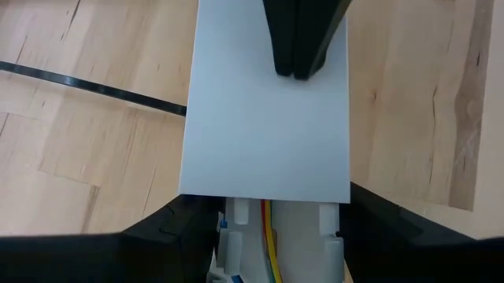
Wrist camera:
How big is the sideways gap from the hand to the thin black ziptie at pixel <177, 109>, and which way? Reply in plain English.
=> It's 4.6 cm to the left.
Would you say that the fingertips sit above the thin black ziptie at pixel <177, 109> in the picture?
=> No.
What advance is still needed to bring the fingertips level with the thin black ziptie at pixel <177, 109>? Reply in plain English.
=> 2.0 cm more.
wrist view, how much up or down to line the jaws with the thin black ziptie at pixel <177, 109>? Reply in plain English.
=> A correction of 3.0 cm up.
